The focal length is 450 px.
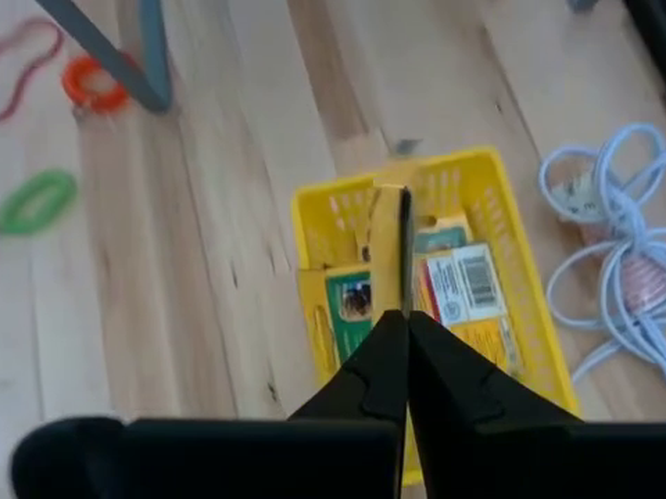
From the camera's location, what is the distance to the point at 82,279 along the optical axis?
1.028 feet

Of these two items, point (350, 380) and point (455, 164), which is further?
point (455, 164)

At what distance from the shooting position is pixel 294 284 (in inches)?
11.41

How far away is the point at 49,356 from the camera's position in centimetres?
30.4

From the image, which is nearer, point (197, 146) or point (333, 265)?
point (333, 265)

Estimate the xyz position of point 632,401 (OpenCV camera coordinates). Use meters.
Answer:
(0.169, 0.086, 0.241)

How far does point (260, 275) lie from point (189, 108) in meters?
0.137

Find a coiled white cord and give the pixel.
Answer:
(640, 264)

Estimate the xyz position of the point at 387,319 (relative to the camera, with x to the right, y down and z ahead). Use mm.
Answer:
(12, 15, 97)

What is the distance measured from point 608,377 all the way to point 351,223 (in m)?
0.172

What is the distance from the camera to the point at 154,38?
349 mm

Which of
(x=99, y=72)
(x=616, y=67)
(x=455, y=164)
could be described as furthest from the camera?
(x=99, y=72)

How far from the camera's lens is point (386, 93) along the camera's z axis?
0.312m

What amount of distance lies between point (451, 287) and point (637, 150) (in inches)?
6.29

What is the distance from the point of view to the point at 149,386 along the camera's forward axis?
0.289 meters

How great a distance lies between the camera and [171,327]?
0.296 m

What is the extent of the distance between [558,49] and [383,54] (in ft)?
0.397

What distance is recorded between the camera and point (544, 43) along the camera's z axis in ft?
0.994
